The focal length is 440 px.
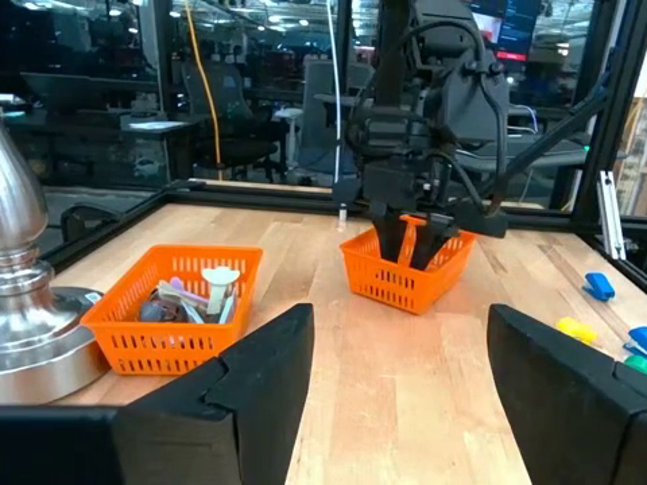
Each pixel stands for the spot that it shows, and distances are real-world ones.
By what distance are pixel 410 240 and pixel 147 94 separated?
9.739 feet

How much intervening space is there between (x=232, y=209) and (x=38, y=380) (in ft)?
1.630

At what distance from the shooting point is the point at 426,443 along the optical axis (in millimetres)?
301

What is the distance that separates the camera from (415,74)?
41.6cm

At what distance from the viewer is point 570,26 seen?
9.750 feet

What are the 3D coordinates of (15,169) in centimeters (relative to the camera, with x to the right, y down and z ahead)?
(-21.5, -5.1, 32.1)

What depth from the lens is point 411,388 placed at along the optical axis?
0.356m

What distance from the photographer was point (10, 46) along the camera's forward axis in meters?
2.980

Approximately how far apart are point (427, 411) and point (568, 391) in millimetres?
287

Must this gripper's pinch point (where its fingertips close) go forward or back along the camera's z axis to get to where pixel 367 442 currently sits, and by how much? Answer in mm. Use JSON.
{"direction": "forward", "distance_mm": 194}

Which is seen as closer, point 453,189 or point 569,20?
point 453,189

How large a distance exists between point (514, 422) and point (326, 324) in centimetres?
36.0

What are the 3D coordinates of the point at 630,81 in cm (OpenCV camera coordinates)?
(46.8, -24.7, 62.8)

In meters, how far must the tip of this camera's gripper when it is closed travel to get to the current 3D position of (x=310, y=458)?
0.222

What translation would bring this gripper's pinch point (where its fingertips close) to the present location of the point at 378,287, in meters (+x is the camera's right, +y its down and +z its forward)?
(0.042, 0.029, 0.369)

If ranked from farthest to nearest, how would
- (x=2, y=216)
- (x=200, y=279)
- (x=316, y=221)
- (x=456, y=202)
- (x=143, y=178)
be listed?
1. (x=143, y=178)
2. (x=316, y=221)
3. (x=200, y=279)
4. (x=456, y=202)
5. (x=2, y=216)

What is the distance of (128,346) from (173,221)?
401 mm

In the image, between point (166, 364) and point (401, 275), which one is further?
point (401, 275)

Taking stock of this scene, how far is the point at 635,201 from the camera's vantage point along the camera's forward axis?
125.66 inches

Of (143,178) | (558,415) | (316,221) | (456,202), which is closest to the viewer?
(558,415)

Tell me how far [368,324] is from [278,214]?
0.372 m

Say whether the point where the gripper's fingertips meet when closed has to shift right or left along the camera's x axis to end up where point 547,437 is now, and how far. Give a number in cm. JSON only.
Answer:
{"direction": "right", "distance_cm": 2.1}

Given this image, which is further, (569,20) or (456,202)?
(569,20)

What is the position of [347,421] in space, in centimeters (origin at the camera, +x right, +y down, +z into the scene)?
(1.8, 13.3, 32.1)

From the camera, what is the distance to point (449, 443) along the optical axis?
30.1cm

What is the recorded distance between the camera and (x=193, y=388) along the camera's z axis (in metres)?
0.065

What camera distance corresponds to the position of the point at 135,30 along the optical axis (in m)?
3.137
